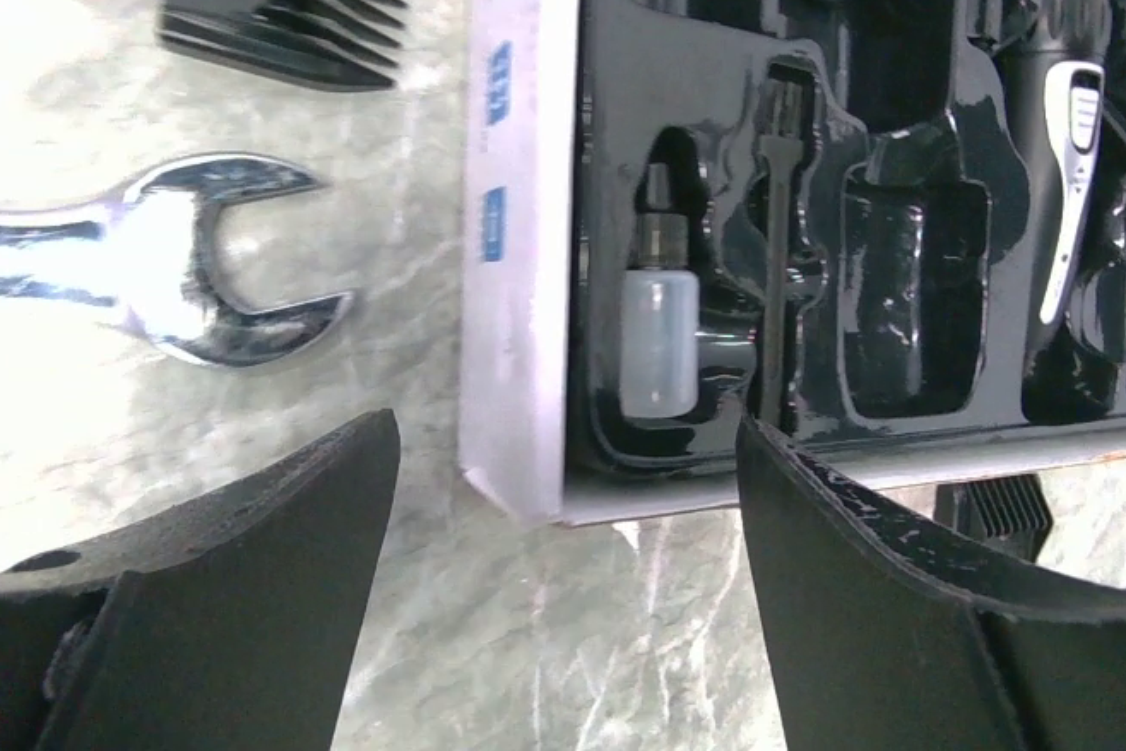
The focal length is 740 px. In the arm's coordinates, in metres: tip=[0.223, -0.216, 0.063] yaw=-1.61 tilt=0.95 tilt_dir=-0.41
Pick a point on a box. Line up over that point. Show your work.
Box: at (524, 259)
Going straight down, the gripper lands at: (565, 431)
Offset right in the picture ≈ -0.009 m
Offset up in the picture ≈ 0.035 m
Picture right, in the arm's axes = (cos(yaw), sin(yaw)) = (cos(-1.61), sin(-1.61)) = (-0.039, -0.999)
Picture up, in the arm's axes = (-sin(yaw), cos(yaw)) = (0.999, -0.039)
Move = offset right * picture right + offset up * picture up = -0.009 * (-0.039, -0.999) + 0.035 * (0.999, -0.039) = (0.035, 0.008) m
Goal = tip + move = (0.223, -0.216) + (0.035, 0.008) = (0.258, -0.208) m
Distance to move = sqrt(0.035^2 + 0.008^2) = 0.036 m
Lined up before the move (within 0.02 m)? 0.036 >= 0.02, so no
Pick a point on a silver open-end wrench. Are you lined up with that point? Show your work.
Silver open-end wrench: at (110, 255)
Going straight down, the gripper lands at: (565, 431)
Offset right in the picture ≈ -0.082 m
Offset up in the picture ≈ 0.036 m
Picture right, in the arm's axes = (cos(yaw), sin(yaw)) = (cos(-1.61), sin(-1.61)) = (-0.039, -0.999)
Picture up, in the arm's axes = (-sin(yaw), cos(yaw)) = (0.999, -0.039)
Move = offset right * picture right + offset up * picture up = -0.082 * (-0.039, -0.999) + 0.036 * (0.999, -0.039) = (0.039, 0.081) m
Goal = tip + move = (0.223, -0.216) + (0.039, 0.081) = (0.262, -0.135) m
Distance to move = sqrt(0.039^2 + 0.081^2) = 0.090 m
Lined up (within 0.02 m)? 0.090 >= 0.02, so no
